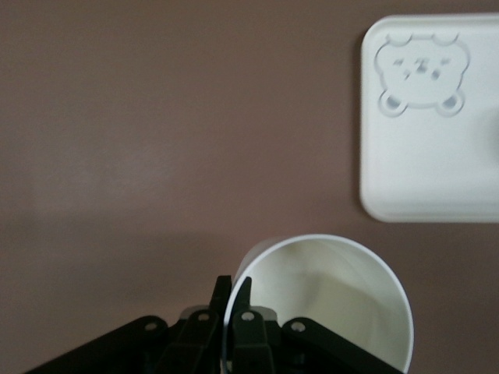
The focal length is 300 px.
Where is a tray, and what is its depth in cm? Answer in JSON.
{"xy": [437, 171], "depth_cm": 33.4}
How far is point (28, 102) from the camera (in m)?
0.353
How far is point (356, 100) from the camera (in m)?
0.339
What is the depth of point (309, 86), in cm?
34.1
